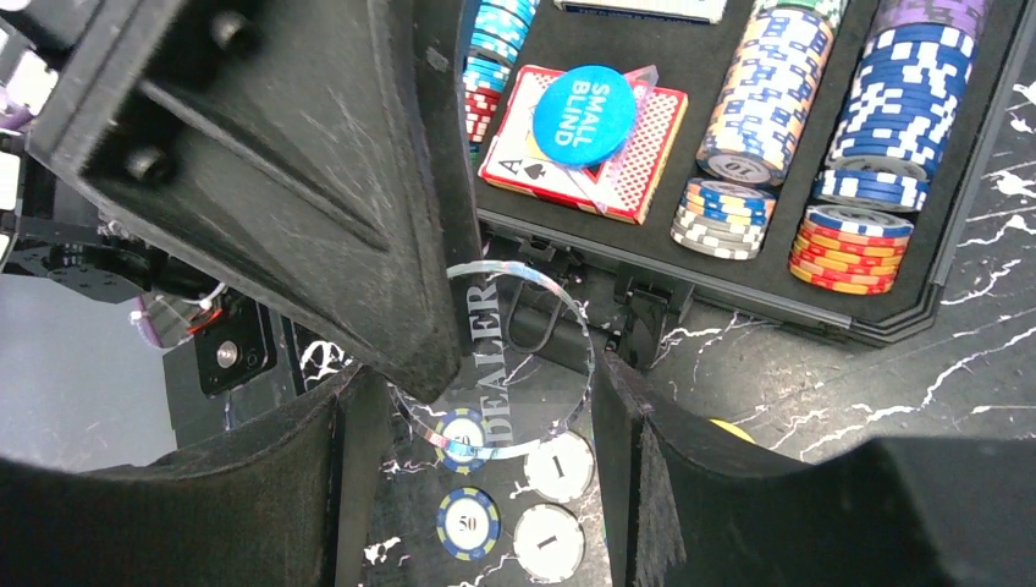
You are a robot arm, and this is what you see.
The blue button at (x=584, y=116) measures 49 millimetres across.
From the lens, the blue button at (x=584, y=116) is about 247 millimetres away.
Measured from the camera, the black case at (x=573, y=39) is 286 millimetres away.
